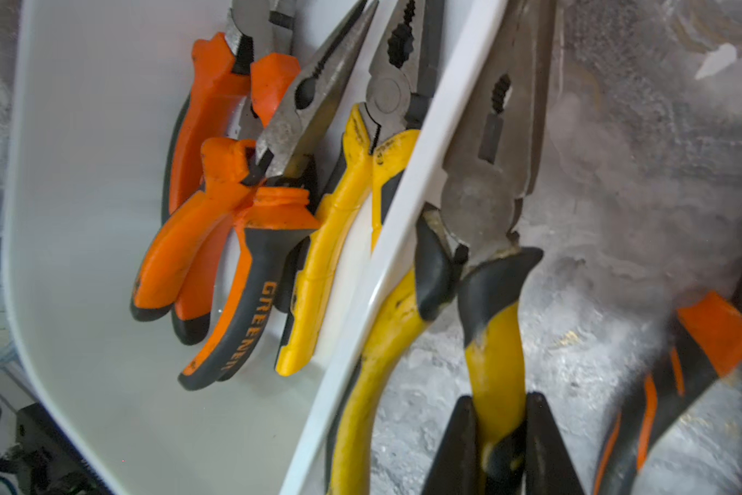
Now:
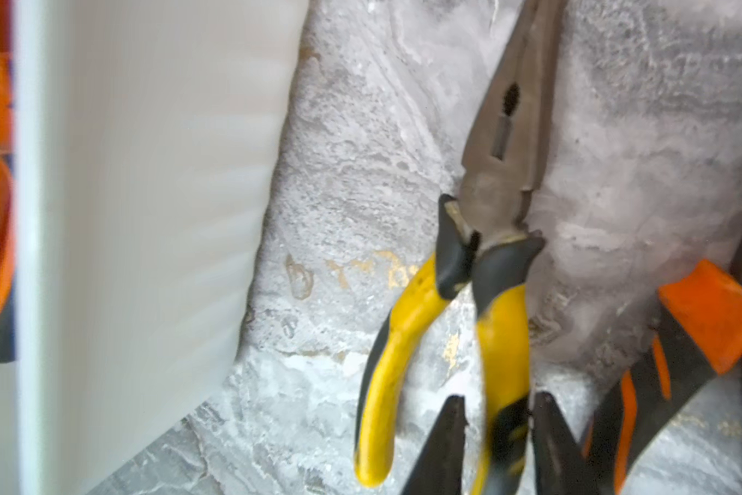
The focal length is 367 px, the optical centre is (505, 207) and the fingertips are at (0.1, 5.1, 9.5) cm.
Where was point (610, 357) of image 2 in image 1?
[635, 365]
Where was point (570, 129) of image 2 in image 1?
[612, 183]
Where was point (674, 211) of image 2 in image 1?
[690, 252]
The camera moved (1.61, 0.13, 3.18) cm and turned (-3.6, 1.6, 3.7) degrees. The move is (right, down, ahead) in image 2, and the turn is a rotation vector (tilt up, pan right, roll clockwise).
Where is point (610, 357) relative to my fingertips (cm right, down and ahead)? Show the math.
In image 1: (635, 365)
Lens distortion: small, but non-square pixels can throw off triangulation
Depth: about 10.6 cm
Right of the camera: about 3.1 cm
Down from the camera: about 4.0 cm
Offset = (right, down, depth) - fingertips = (3.1, 4.0, 10.6) - (0.1, 5.1, 9.5) = (3.0, -1.1, 1.1) cm
Would closing now pinch that exact spot? maybe
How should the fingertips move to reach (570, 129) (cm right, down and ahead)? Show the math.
In image 1: (612, 183)
Lens distortion: small
With the camera's turn undone = (612, 183) rotated by (3.6, -1.6, -3.7) degrees = (599, 153)
Parallax in x = 599 - 570 = 29 px
Pixels from centre = 599 - 505 = 94 px
Depth = (focal length * move right - pixels from centre * move ahead) / parallax = (367 * 1.61 - 94 * 3.18) / 29 = (590.87 - 298.92) / 29 = 291.95 / 29 = 10.1 cm
Right of the camera = (x - centre x) * depth / focal length = (570 - 505) * 10.1 / 367 = 1.8 cm
Down from the camera = (y - centre y) * depth / focal length = (129 - 207) * 10.1 / 367 = -2.1 cm
Offset = (right, down, depth) - fingertips = (1.8, -2.1, 10.1) - (0.1, 5.1, 9.5) = (1.7, -7.2, 0.6) cm
Would closing now pinch that exact spot? no
